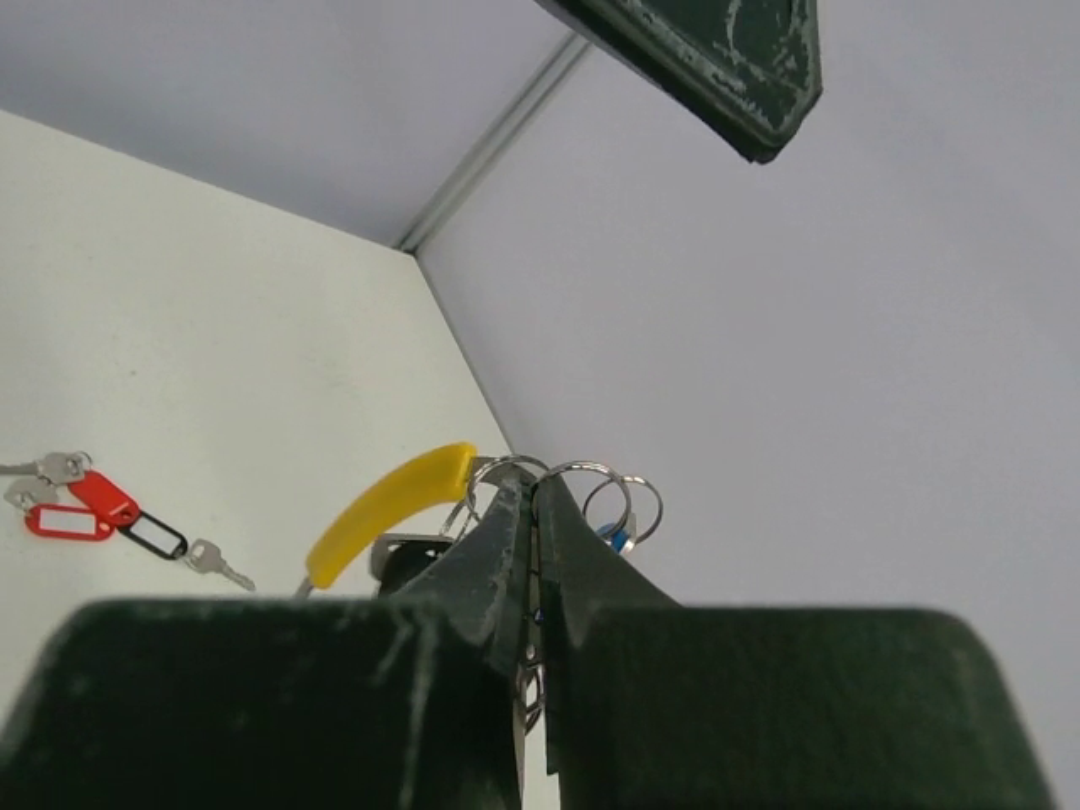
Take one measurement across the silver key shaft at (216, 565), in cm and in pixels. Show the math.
Physical span ≈ 5.1 cm
Edges: (191, 548), (253, 590)
Span in the image = √((253 - 191)² + (590 - 548)²) = 75 px
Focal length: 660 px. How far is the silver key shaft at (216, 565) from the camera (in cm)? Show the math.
Depth = focal length · physical span / span in the image = 660 · 5.1 / 75 = 44.9 cm
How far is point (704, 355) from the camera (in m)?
0.71
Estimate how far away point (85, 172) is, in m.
0.60
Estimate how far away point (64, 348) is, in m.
0.48
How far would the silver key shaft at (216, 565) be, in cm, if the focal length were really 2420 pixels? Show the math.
Depth = focal length · physical span / span in the image = 2420 · 5.1 / 75 = 164.6 cm
